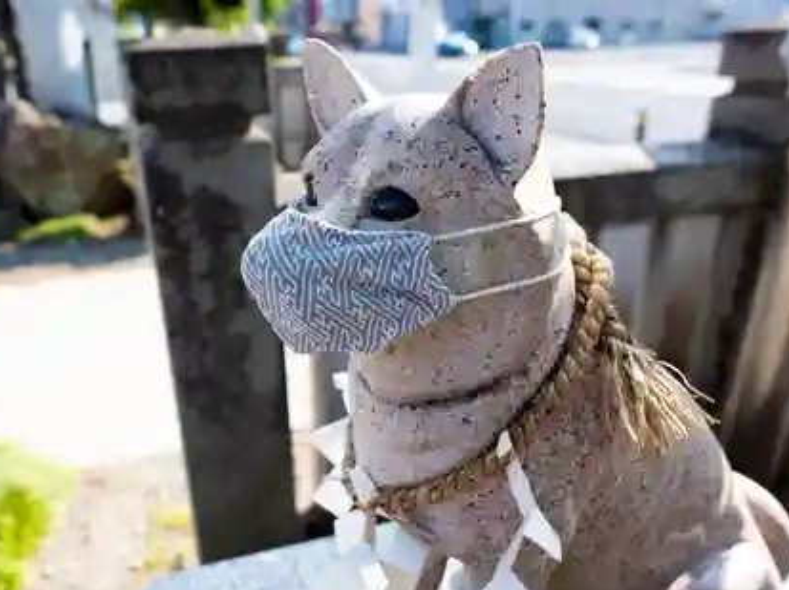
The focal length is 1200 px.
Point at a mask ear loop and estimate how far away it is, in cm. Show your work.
Pixel: (499, 226)
Endpoints: (434, 241), (560, 210)
Span in the image = sqrt((560 - 434)**2 + (241 - 210)**2) = 130 px
True span ~ 8.6 cm
Depth = focal length * true span / span in the image = 1200 * 8.6 / 130 = 79.4 cm
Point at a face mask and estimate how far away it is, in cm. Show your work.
Pixel: (358, 281)
Endpoints: (247, 285), (564, 262)
Span in the image = sqrt((564 - 247)**2 + (285 - 262)**2) = 318 px
True span ~ 20.7 cm
Depth = focal length * true span / span in the image = 1200 * 20.7 / 318 = 78.1 cm
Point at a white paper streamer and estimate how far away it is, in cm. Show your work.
Pixel: (532, 510)
Endpoints: (509, 463), (556, 560)
Span in the image = sqrt((556 - 509)**2 + (560 - 463)**2) = 108 px
True span ~ 7.8 cm
Depth = focal length * true span / span in the image = 1200 * 7.8 / 108 = 86.7 cm
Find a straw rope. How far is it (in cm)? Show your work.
Pixel: (581, 354)
Endpoints: (371, 510), (646, 350)
Span in the image = sqrt((646 - 371)**2 + (510 - 350)**2) = 318 px
True span ~ 23.5 cm
Depth = focal length * true span / span in the image = 1200 * 23.5 / 318 = 88.7 cm
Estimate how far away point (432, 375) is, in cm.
85.1
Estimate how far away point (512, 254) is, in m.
0.81
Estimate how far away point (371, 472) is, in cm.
93.6
